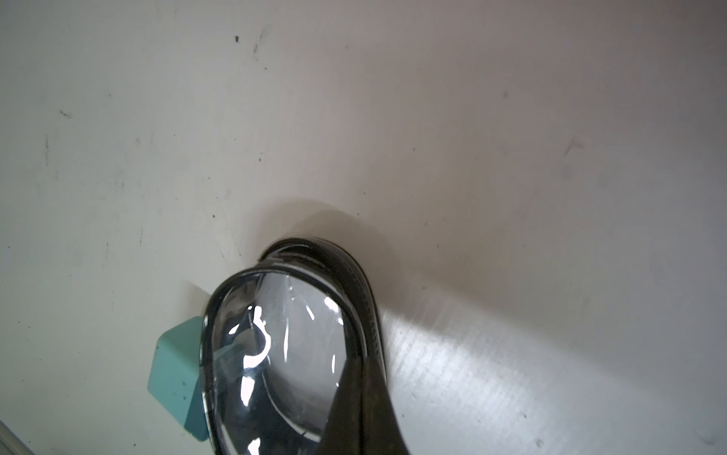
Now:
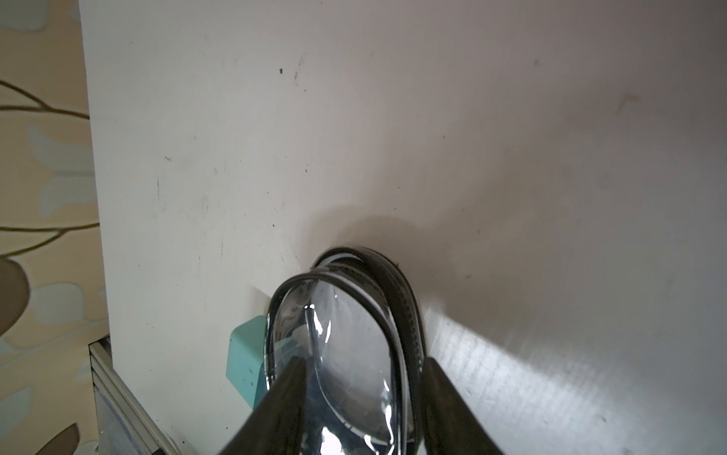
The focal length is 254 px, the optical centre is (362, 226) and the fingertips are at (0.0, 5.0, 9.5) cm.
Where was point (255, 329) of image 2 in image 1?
[189, 334]
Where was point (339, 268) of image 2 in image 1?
[293, 258]
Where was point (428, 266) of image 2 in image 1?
[388, 275]
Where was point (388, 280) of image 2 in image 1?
[347, 273]
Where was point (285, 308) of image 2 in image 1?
[227, 308]
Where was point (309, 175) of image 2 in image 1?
[263, 165]
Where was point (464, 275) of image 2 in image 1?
[421, 286]
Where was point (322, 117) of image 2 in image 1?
[283, 103]
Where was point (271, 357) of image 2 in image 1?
[209, 369]
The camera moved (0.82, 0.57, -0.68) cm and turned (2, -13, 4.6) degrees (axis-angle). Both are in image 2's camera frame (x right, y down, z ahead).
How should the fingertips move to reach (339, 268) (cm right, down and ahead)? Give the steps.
In image 1: (293, 258)
Lens distortion: small
Without the rotation = (293, 258) rotated by (-2, 13, -4.6) degrees = (355, 269)
Disparity in x = 355 - 339 = 16 px
Pixels from centre = 355 - 362 = -7 px
Depth = (focal length * move right - pixels from centre * move ahead) / disparity = (254 * 0.82 - (-7) * (-0.68)) / 16 = (208.28 - 4.76) / 16 = 203.52 / 16 = 12.7 cm
Right of the camera ≈ -1.2 cm
Down from the camera ≈ 1.9 cm
From the fingertips = (right, down, depth) - fingertips = (-1.2, 1.9, 12.7) - (0.0, 5.0, 9.5) = (-1.2, -3.1, 3.2) cm
If I closed now, would that point be between the fingertips? no
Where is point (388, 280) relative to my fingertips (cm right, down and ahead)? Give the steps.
In image 1: (347, 273)
Lens distortion: small
Without the rotation = (347, 273) rotated by (-2, 13, -4.6) degrees = (409, 282)
Disparity in x = 409 - 388 = 21 px
Pixels from centre = 409 - 362 = 47 px
Depth = (focal length * move right - pixels from centre * move ahead) / disparity = (254 * 0.82 - 47 * (-0.68)) / 21 = (208.28 - (-31.96)) / 21 = 240.24 / 21 = 11.4 cm
Right of the camera ≈ 1.2 cm
Down from the camera ≈ 2.2 cm
From the fingertips = (right, down, depth) - fingertips = (1.2, 2.2, 11.4) - (0.0, 5.0, 9.5) = (1.2, -2.8, 1.9) cm
If I closed now, would that point be between the fingertips? no
